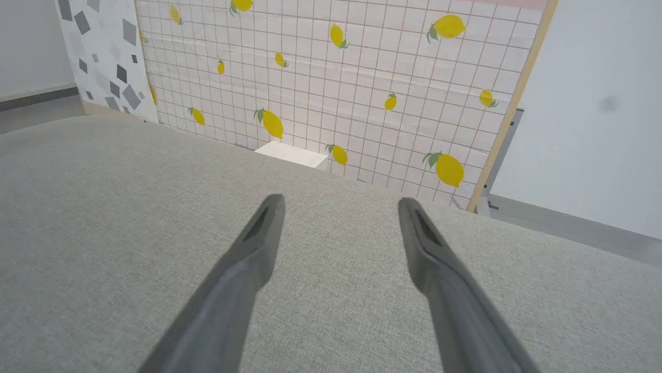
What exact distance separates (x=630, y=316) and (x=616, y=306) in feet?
0.04

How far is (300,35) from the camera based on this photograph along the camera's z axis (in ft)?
2.70

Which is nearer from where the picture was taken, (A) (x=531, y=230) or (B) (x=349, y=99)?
(A) (x=531, y=230)

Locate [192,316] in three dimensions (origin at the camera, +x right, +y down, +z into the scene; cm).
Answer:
(-3.0, 2.8, 6.3)

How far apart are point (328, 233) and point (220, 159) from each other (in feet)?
0.68

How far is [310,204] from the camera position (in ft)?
1.07

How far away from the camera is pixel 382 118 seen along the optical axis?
33.13 inches

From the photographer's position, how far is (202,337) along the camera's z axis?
61 millimetres

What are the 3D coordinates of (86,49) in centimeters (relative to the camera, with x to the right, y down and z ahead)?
(-107.9, -60.3, 119.9)

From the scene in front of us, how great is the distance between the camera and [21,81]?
145.0cm

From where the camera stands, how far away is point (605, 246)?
0.93 metres

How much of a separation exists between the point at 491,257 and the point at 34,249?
408mm

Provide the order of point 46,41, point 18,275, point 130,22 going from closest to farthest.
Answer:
1. point 18,275
2. point 130,22
3. point 46,41

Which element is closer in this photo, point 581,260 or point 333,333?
point 333,333

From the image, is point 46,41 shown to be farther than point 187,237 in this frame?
Yes

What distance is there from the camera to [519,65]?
0.66 m

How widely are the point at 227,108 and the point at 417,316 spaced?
101.8cm

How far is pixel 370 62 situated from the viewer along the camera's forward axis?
2.569 ft

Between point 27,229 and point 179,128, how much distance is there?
40.66 inches

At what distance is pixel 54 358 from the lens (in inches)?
6.44

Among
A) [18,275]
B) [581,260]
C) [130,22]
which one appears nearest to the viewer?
[18,275]

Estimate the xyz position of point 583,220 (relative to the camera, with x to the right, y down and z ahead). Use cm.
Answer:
(83.0, 11.3, 92.8)

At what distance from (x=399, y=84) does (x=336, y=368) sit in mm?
741
